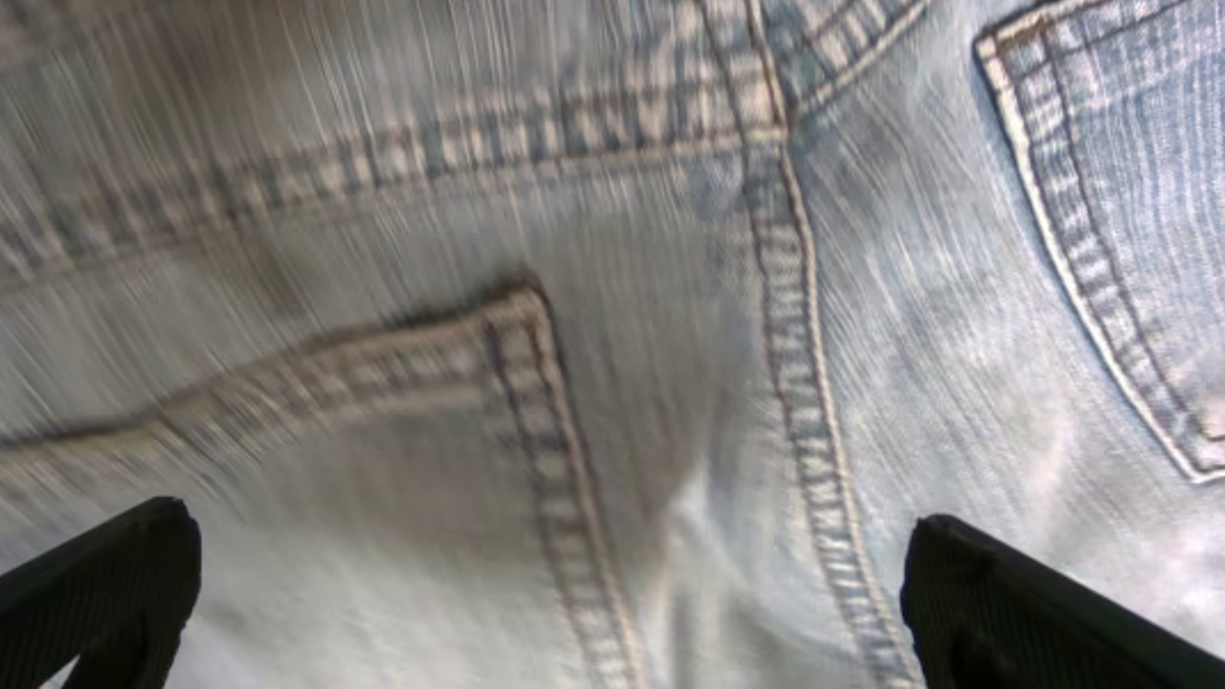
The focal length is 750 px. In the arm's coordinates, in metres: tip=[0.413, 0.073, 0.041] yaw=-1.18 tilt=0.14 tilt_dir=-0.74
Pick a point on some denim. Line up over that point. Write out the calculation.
Denim: pixel (582, 230)
Spot straight below the gripper: (519, 358)
Gap right in the picture ≈ 0.012 m
Gap up in the picture ≈ 0.026 m
Picture right, in the arm's axes = (cos(yaw), sin(yaw)) = (cos(-1.18), sin(-1.18)) = (0.381, -0.925)
Picture up, in the arm's axes = (-sin(yaw), cos(yaw)) = (0.925, 0.381)
Move = gap right · picture right + gap up · picture up = 0.012 · (0.381, -0.925) + 0.026 · (0.925, 0.381) = (0.029, -0.001) m
New position = tip + move = (0.413, 0.073) + (0.029, -0.001) = (0.442, 0.072) m
Length of the move = √(0.029² + (-0.001)²) = 0.029 m
Lined up to begin with (within 0.02 m)? 0.029 ≥ 0.02, so no
